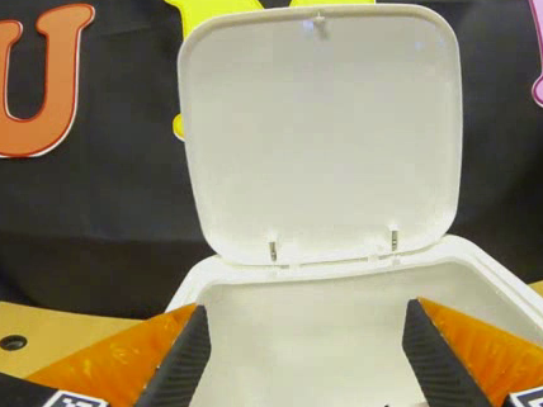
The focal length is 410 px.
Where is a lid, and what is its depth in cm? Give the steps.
Pixel: (316, 84)
Edge pixels: (185, 143), (461, 123)
Apparent size = √((461 - 185)² + (143 - 123)²) = 277 px
Physical size ≈ 17.5 cm
Distance from the camera = focal length × physical size / apparent size = 410 × 17.5 / 277 = 25.9 cm
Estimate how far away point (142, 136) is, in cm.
55.4
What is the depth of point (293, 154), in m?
0.25
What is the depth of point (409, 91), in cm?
24.1
